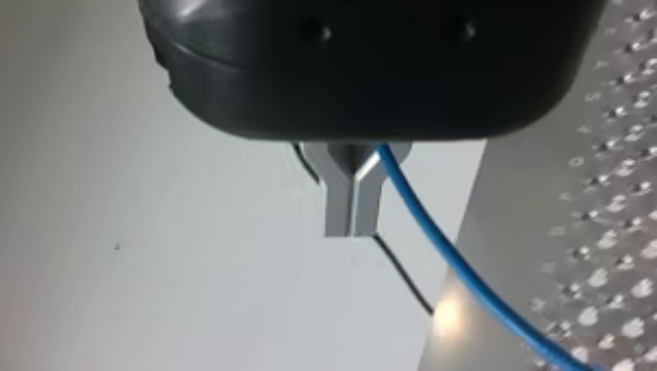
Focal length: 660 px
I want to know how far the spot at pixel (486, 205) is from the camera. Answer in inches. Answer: 14.5 inches
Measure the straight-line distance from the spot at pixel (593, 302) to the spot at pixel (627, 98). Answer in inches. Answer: 4.4 inches
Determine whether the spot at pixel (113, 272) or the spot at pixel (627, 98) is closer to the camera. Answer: the spot at pixel (627, 98)
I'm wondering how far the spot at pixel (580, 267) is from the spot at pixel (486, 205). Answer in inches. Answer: 2.3 inches
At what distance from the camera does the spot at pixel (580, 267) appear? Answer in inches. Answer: 13.2 inches
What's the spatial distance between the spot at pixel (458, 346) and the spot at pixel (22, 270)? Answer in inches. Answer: 52.8 inches
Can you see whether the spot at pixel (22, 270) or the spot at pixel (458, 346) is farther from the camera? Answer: the spot at pixel (22, 270)
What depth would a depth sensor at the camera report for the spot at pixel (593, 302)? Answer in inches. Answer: 12.9 inches
